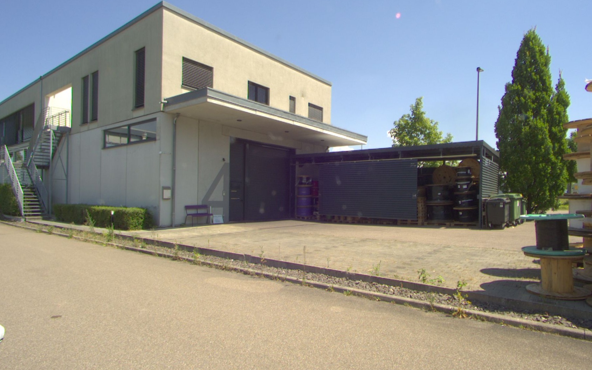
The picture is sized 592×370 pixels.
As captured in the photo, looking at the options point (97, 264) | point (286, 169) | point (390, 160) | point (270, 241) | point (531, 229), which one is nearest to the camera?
point (97, 264)

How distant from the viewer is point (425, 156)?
686 inches

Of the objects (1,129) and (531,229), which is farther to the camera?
(1,129)

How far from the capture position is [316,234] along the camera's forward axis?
12340mm

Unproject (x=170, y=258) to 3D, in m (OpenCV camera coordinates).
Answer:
(-3.19, 1.81, 8.87)

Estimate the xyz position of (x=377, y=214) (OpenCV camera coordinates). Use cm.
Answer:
(406, 140, 1692)

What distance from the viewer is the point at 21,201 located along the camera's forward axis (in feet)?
65.3

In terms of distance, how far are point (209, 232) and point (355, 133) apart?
1129cm

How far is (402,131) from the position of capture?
24.7m

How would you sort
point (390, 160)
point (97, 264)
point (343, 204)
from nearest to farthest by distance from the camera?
point (97, 264)
point (390, 160)
point (343, 204)

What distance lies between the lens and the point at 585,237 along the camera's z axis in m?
5.39

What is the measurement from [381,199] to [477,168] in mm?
4544

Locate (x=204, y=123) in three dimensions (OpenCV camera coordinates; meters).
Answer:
(-4.26, -2.75, 16.33)

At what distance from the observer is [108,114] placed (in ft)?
59.7

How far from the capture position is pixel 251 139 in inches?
732

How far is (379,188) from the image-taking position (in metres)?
16.9

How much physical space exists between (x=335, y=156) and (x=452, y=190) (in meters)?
6.50

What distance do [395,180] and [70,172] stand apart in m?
19.1

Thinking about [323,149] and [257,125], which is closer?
[257,125]

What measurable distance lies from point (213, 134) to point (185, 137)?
1546mm

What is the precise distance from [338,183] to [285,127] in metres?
4.09

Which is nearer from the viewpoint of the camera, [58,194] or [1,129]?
[58,194]

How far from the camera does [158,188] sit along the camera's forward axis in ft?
48.6
